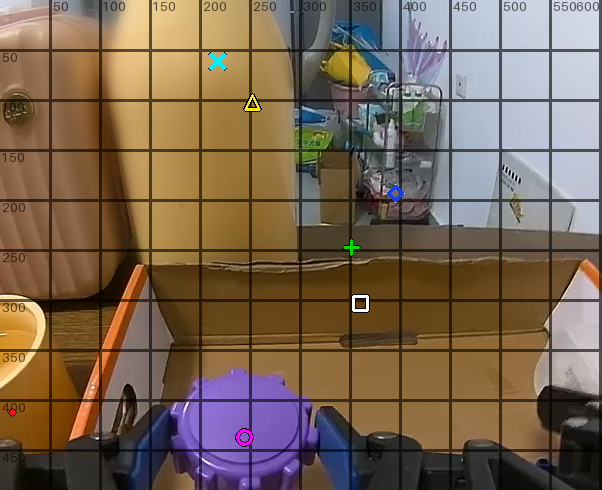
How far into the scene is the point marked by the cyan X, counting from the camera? Maybe 0.271 meters.
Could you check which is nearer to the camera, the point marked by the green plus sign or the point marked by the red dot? The point marked by the red dot is closest.
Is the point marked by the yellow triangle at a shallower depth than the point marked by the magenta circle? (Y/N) N
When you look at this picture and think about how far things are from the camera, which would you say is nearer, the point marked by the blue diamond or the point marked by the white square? It's the point marked by the white square.
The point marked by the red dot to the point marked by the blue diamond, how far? Roughly 1.982 meters in a straight line.
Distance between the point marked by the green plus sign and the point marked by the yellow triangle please Straight line: 0.191 meters.
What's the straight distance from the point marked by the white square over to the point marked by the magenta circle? Somewhere around 0.185 meters.
